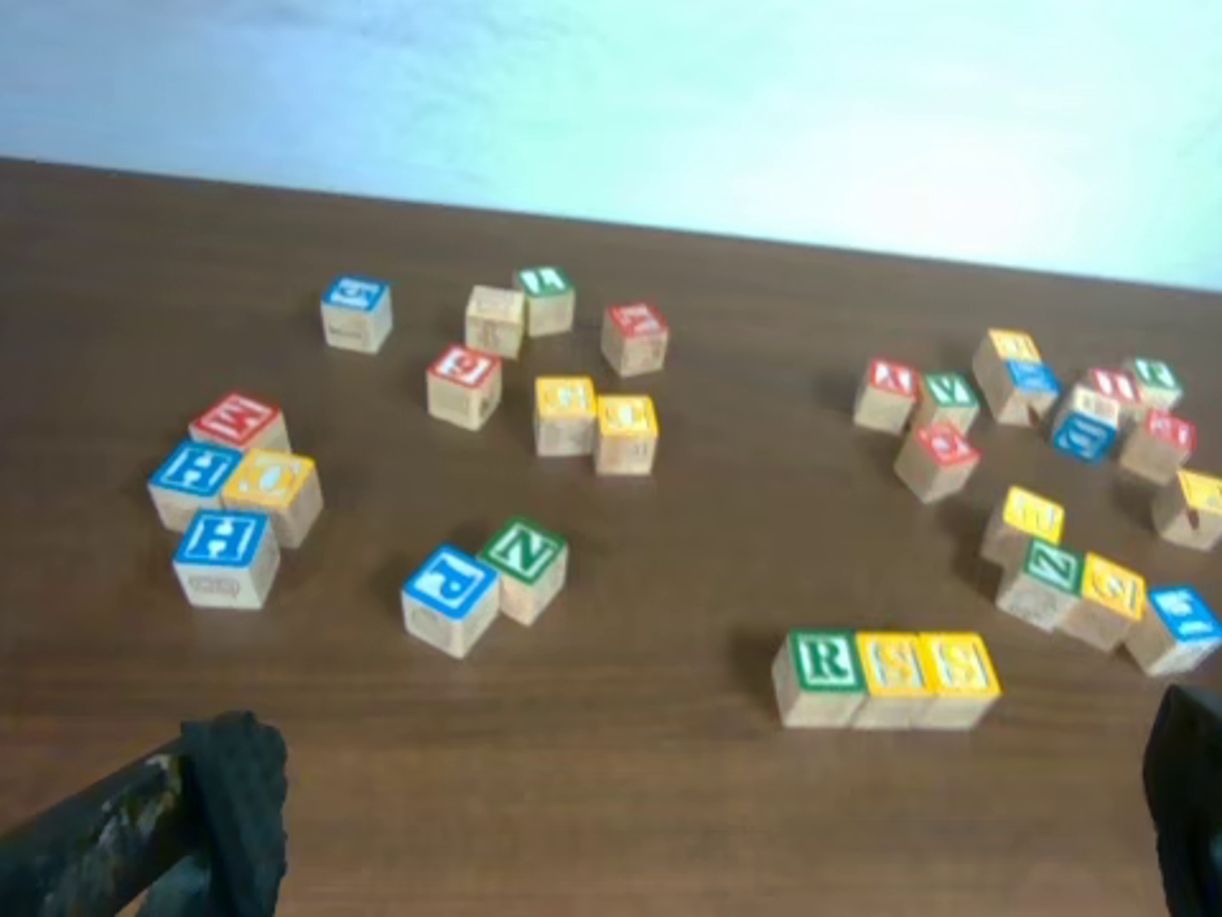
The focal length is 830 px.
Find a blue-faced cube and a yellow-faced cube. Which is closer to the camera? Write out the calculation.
Blue-faced cube: at (451, 589), depth ≈ 34.6 cm
Yellow-faced cube: at (1192, 513), depth ≈ 47.5 cm
Depths: 34.6 < 47.5
Closer to the camera: blue-faced cube
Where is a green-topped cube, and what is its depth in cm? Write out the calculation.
Position in the image: (525, 551)
Edges: (488, 542), (555, 593)
Size in pixels = √((555 − 488)² + (593 − 542)²) = 84 px
Physical size ≈ 3.8 cm
Depth = focal length × physical size ÷ size in pixels = 830 × 3.8 ÷ 84 = 37.5 cm
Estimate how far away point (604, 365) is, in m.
0.516
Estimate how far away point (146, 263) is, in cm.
51.0
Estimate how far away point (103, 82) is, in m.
0.535
